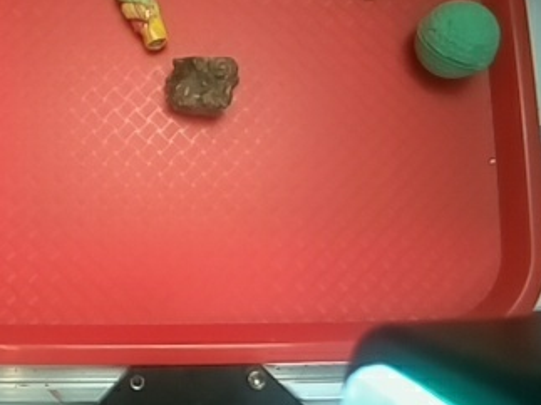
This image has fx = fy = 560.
Less than 16 inches from the camera: is that where point (240, 169) is? Reply YES or NO.
YES
Point to the tray, then give the depth in inches.
(139, 255), 11.4 inches
I'd like to know the distance between point (230, 312) and point (454, 92).
7.1 inches
